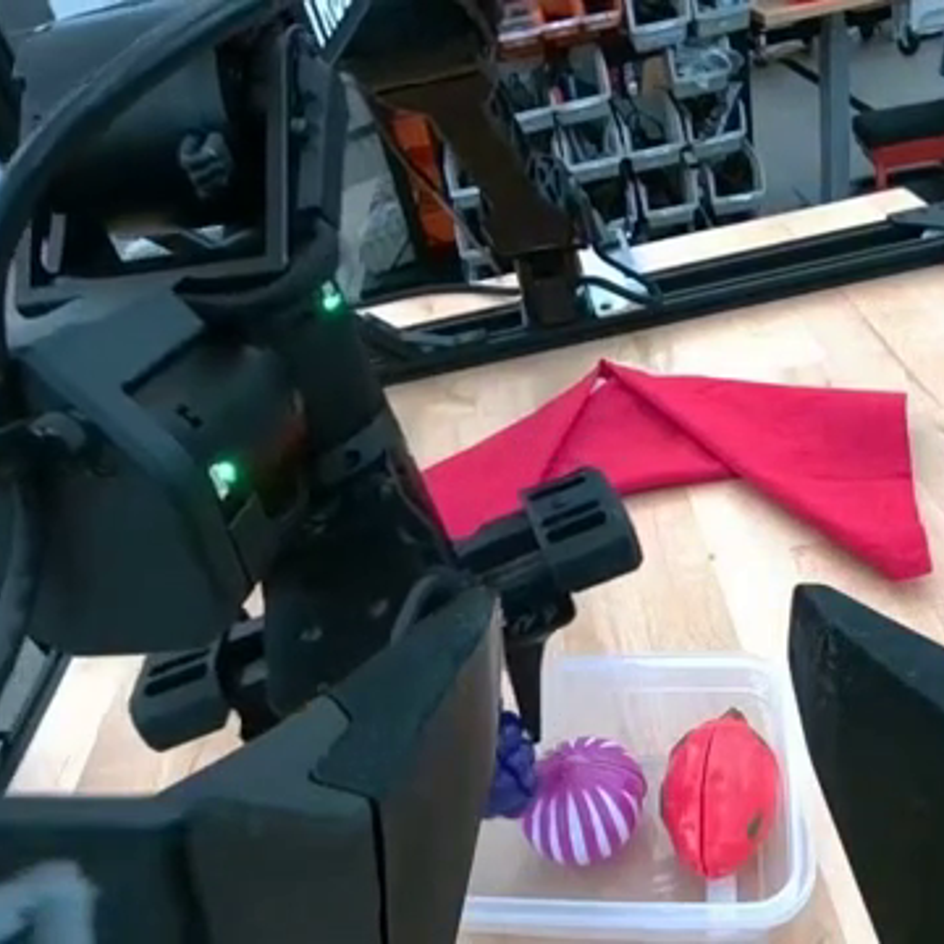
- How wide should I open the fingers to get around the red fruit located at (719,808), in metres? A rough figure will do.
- I'd put it at 0.06 m.
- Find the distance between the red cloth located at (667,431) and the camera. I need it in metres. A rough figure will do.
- Somewhere near 0.61 m.
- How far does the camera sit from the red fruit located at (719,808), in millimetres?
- Roughly 338 mm.
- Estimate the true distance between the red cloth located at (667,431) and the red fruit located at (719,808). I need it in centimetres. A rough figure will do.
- roughly 32 cm
